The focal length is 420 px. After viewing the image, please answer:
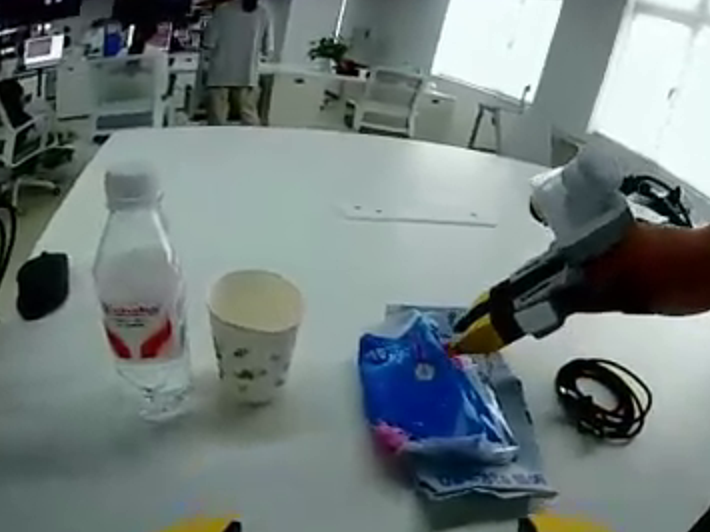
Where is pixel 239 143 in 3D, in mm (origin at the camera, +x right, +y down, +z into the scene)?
(-266, -290, 924)

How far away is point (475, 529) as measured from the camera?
0.765 ft

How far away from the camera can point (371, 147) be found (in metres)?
1.071

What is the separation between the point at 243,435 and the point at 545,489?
0.727 ft

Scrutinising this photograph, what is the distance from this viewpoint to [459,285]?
1.697 ft

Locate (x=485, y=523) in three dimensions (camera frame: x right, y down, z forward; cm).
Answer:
(8.8, 17.2, 23.7)

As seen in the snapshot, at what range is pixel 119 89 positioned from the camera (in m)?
2.240

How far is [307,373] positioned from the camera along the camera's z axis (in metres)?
0.339

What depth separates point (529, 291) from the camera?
0.317 metres

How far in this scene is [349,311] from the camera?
427 mm

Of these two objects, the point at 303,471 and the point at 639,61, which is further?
the point at 639,61

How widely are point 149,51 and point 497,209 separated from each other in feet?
8.179

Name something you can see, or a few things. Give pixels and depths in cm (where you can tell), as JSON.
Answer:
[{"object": "clear water bottle", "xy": [143, 313]}, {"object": "black cable coil", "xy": [603, 399]}, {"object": "printed paper cup", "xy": [257, 335], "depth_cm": 25.5}]

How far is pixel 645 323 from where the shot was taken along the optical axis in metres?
0.547

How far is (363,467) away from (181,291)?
16.9cm

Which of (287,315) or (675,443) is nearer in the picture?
(287,315)

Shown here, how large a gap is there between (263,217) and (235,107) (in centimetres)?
254.0

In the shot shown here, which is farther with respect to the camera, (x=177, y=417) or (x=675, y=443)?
(x=675, y=443)
